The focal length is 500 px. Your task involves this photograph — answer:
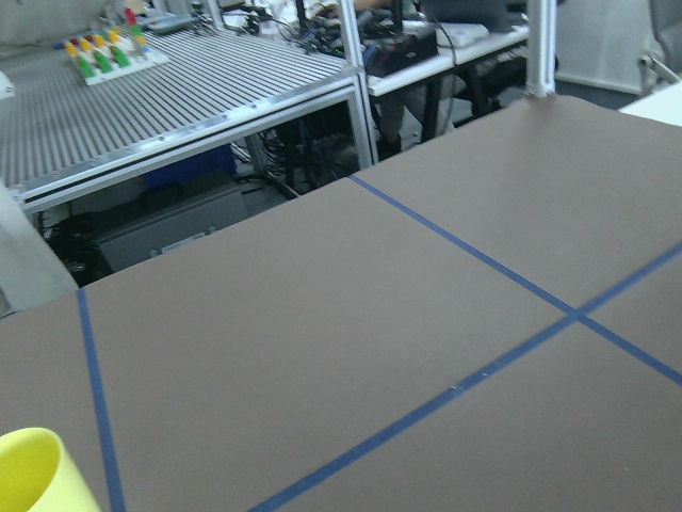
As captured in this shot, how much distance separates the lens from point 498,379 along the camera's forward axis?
0.40 meters

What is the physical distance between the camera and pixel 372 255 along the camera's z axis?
0.57 meters

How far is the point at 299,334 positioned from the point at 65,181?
85.5 cm

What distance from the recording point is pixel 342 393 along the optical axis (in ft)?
1.37

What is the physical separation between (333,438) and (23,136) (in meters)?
1.38

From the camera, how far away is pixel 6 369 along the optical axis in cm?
52.1

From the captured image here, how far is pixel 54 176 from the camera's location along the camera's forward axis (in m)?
1.08

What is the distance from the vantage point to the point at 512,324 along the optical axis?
0.45 metres

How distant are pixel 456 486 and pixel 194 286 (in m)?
0.38

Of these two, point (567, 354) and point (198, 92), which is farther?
point (198, 92)

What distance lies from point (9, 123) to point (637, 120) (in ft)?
5.41

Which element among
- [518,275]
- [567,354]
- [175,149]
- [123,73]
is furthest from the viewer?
[123,73]

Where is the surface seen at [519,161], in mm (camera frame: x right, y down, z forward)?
(251, -137, 700)

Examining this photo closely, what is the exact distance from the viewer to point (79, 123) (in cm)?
135.9

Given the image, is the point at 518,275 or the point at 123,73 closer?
the point at 518,275

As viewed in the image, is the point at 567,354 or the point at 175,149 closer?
the point at 567,354

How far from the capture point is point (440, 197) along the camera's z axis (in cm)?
65.5

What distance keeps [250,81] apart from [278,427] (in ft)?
3.94

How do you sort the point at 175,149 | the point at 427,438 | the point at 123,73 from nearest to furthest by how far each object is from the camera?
the point at 427,438 → the point at 175,149 → the point at 123,73

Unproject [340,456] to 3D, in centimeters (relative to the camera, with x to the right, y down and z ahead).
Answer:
(-0.1, 14.7, 37.0)

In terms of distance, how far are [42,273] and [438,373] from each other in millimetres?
986

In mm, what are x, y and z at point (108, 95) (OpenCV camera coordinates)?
(-734, -514, 1557)

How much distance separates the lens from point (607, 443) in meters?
0.34
